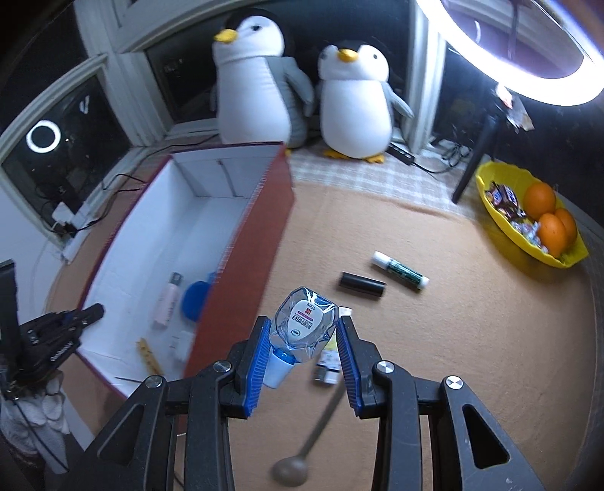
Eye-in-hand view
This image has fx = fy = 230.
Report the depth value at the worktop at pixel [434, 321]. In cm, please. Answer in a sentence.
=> The estimated depth of the worktop at pixel [434, 321] from the camera is 22.8 cm.
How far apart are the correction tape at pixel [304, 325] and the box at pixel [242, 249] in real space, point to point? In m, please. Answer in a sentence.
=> Taking depth into account, the correction tape at pixel [304, 325] and the box at pixel [242, 249] are 0.110 m apart.
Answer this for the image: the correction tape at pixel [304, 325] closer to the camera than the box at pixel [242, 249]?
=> yes
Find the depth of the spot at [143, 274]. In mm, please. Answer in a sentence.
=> Measured from the camera, the spot at [143, 274] is 282 mm away.
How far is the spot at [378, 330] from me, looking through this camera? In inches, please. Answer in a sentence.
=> The spot at [378, 330] lies at roughly 9.2 in from the camera.
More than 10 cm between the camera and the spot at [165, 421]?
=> no
